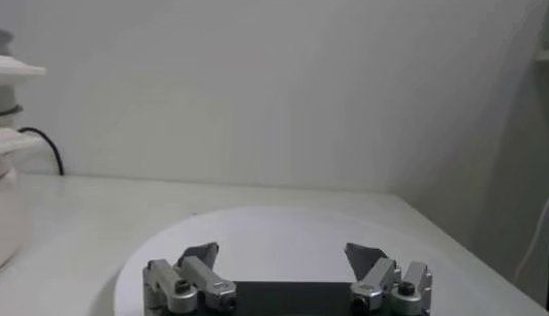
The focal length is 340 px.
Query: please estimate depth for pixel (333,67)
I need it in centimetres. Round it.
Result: 61
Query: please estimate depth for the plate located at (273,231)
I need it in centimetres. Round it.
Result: 43
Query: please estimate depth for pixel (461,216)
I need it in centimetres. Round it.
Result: 70
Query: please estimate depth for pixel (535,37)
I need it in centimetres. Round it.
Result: 62
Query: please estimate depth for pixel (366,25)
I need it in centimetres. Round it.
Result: 59
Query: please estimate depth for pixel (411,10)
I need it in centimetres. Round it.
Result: 59
